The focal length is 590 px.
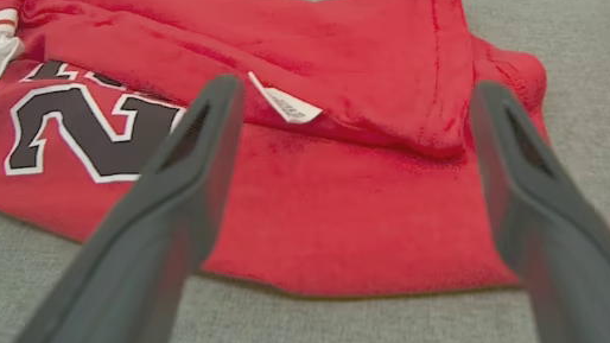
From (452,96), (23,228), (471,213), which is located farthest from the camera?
(23,228)

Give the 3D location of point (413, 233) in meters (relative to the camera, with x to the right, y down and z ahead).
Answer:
(0.037, 0.020, 0.201)

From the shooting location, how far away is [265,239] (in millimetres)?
214

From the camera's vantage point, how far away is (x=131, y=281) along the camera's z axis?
0.239 feet

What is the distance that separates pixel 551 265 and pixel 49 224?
21.3cm

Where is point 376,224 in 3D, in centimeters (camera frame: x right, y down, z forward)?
(2.5, 1.8, 20.8)

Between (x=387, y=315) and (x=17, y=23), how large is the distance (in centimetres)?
25.1

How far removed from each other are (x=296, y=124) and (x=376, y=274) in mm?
74

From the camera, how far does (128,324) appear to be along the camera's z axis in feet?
0.229

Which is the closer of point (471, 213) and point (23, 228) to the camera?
point (471, 213)

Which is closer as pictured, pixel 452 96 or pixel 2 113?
pixel 452 96

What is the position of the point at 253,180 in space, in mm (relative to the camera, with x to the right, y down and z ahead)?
(-19, 3, 228)

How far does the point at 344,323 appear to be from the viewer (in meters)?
0.196

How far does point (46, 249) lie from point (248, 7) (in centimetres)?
14.8

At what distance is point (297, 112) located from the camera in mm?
230

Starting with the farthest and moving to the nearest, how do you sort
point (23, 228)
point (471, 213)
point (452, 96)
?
point (23, 228) > point (452, 96) > point (471, 213)

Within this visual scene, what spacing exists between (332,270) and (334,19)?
0.151 m

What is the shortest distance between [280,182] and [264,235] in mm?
23

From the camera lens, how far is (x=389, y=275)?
0.645 feet

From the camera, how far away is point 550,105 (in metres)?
0.249

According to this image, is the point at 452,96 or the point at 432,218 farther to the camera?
the point at 452,96

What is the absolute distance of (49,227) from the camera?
24.4 cm

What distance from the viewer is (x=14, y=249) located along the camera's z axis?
247 mm
